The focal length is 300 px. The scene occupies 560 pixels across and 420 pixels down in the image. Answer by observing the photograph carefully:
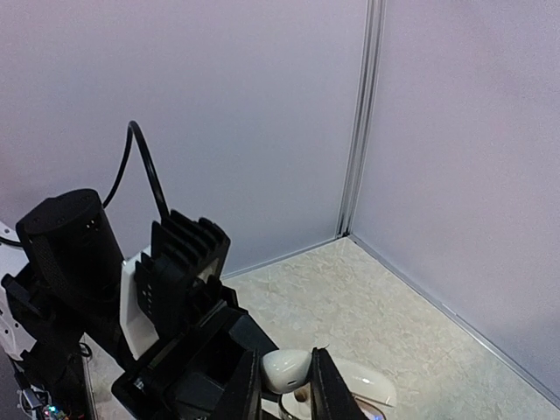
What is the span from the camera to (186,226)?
10.8 cm

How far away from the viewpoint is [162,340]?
146 millimetres

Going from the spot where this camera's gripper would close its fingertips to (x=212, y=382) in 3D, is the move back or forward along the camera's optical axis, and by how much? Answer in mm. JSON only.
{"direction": "forward", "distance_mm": 34}

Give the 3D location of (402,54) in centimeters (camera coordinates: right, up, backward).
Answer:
(27.2, 34.7, -57.3)

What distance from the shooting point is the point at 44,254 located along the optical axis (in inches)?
5.52

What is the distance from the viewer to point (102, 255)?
0.538ft

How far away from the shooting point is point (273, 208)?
0.707 meters

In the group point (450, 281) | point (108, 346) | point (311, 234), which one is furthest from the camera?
point (311, 234)

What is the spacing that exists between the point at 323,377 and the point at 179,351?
9.9cm

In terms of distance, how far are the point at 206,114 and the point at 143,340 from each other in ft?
1.492

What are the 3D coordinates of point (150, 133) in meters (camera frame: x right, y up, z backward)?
(-0.226, 0.131, -0.473)

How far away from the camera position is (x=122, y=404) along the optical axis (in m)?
0.117

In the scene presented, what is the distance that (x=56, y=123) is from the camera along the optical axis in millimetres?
374

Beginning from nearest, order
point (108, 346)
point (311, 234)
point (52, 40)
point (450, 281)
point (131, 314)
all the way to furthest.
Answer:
point (131, 314)
point (108, 346)
point (52, 40)
point (450, 281)
point (311, 234)

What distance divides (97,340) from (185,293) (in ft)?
0.463

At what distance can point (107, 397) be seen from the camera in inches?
14.48

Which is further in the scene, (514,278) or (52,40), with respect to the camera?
(514,278)

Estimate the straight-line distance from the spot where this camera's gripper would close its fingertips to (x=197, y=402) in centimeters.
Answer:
6.1

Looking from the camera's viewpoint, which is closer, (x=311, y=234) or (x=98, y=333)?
(x=98, y=333)

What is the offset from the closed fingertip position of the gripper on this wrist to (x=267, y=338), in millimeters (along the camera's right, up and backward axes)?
(-9, -20, -64)

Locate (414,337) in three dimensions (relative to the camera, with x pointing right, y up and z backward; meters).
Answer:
(0.270, -0.260, -0.526)

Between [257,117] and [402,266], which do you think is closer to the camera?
[257,117]

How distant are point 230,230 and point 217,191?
10.9cm

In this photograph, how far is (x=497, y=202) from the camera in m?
0.469

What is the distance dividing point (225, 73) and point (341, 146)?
363 millimetres

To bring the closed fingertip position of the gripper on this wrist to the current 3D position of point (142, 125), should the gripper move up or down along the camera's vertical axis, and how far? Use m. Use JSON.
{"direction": "up", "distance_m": 0.195}

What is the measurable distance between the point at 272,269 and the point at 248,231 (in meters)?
0.105
